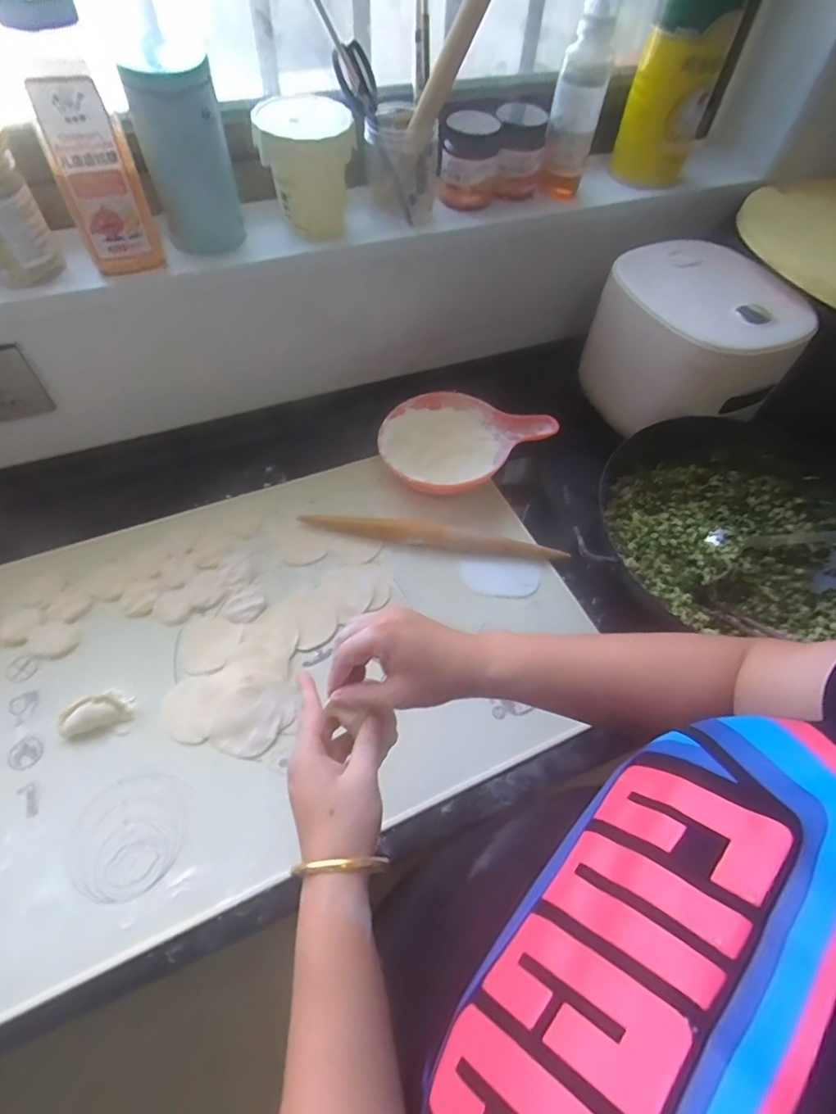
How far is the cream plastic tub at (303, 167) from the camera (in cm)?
58.3
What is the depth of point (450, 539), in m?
0.640
